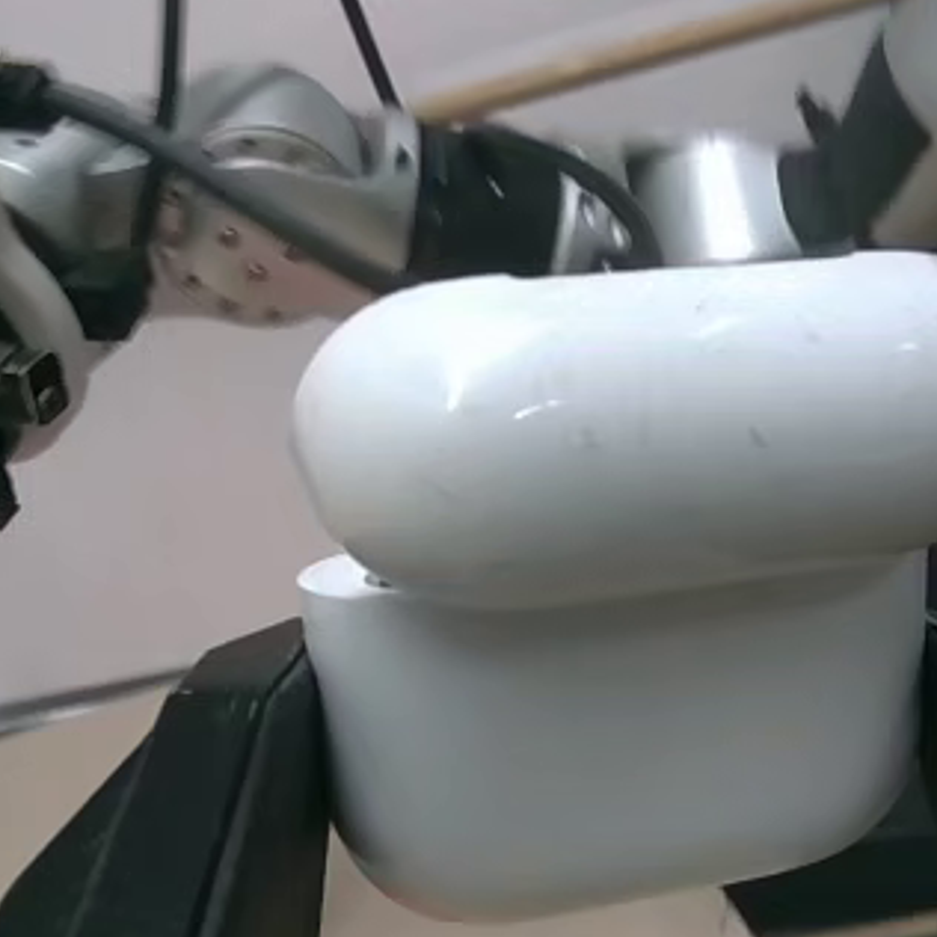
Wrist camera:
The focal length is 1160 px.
<question>Does the white case measure less than 2 cm from side to side? (yes/no)</question>
<answer>no</answer>
<question>Checking: how far is the white case from my camera right now? Tell me briefly.</question>
<answer>I'd estimate 8 cm.</answer>
